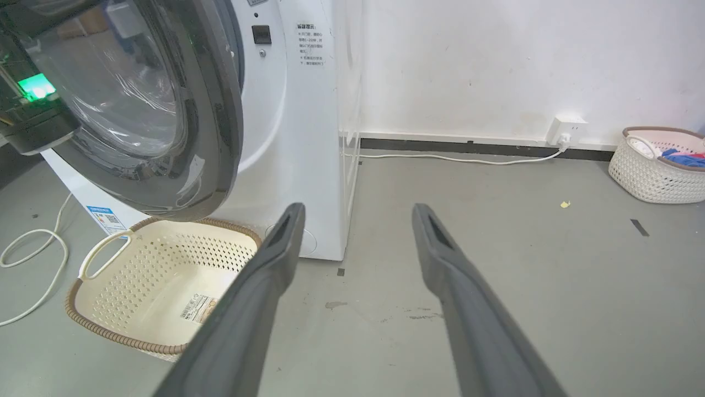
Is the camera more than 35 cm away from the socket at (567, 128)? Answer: Yes.
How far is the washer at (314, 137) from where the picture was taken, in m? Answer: About 0.414 m.
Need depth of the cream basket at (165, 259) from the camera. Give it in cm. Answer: The depth is 60.2 cm.
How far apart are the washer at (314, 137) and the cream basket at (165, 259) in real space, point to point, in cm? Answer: Close to 47.3 cm.
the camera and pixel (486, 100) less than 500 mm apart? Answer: No.
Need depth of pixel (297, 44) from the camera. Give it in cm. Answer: That's 33.0 cm.
